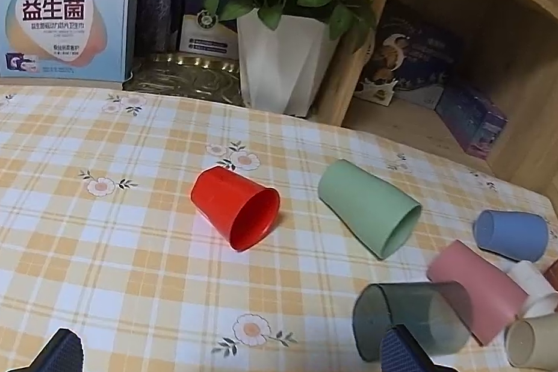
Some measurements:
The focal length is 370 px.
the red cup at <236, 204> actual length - 8.7 centimetres
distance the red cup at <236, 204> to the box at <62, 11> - 48.6 centimetres
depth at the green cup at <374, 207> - 35.2 centimetres
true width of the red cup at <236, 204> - 5.5 centimetres
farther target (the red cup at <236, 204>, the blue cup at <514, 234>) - The blue cup
